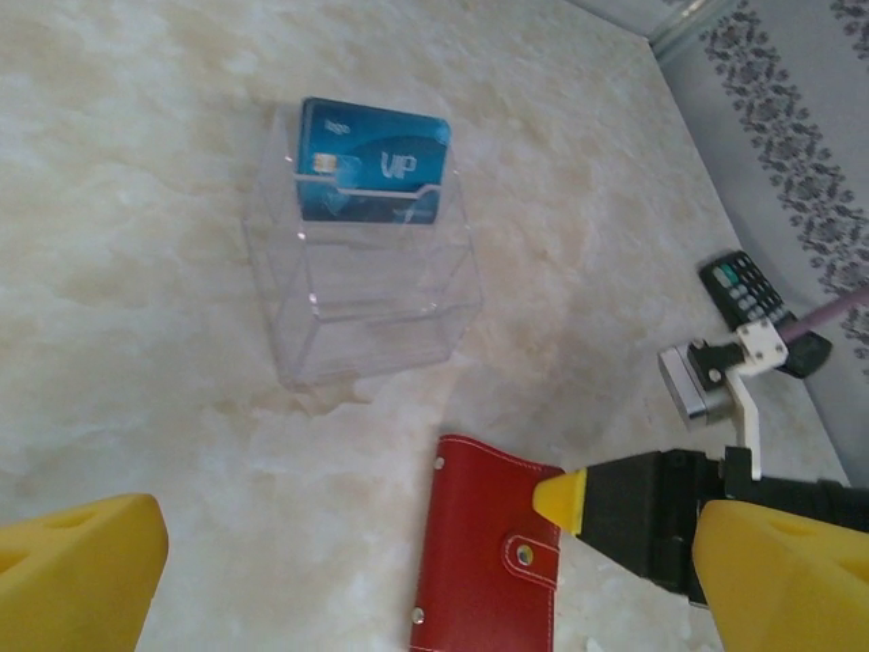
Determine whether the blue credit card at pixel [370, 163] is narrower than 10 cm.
yep
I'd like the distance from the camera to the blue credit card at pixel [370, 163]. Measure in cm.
27.1 cm
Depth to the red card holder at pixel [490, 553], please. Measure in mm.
267 mm
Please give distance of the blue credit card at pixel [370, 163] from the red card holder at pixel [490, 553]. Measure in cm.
20.6 cm
